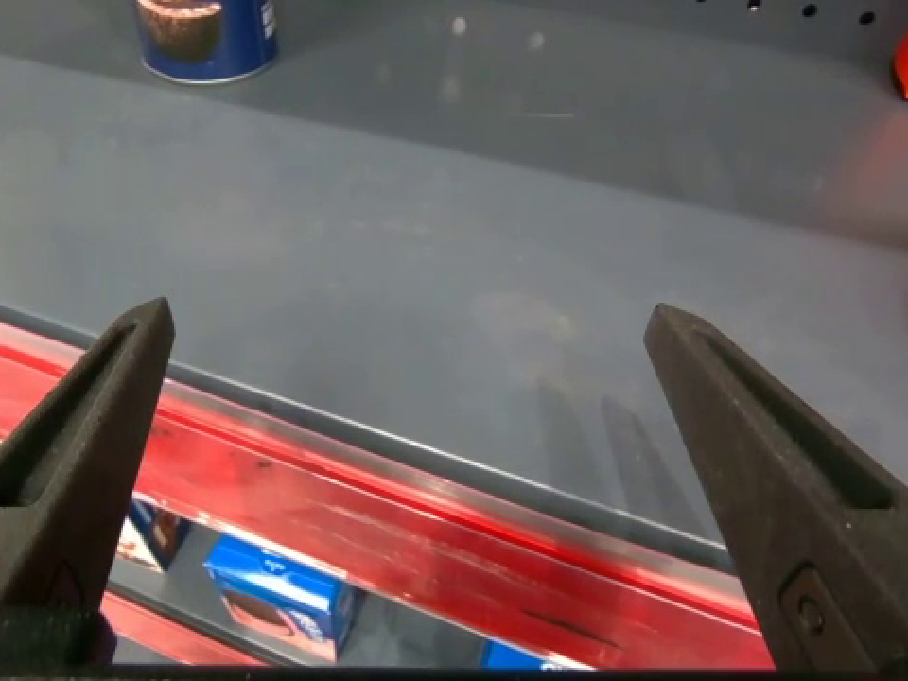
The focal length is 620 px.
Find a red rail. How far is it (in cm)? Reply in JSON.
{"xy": [593, 602], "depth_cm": 15.2}
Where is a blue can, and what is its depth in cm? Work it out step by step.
Position in the image: (207, 36)
Edge pixels: (142, 41), (275, 41)
Span in the image = 275 − 142 = 133 px
True span ≈ 5.6 cm
Distance = focal length × true span ÷ span in the image = 620 × 5.6 ÷ 133 = 26.1 cm
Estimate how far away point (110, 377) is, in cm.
9.6
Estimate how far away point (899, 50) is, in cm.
28.2
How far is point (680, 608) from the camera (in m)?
0.143
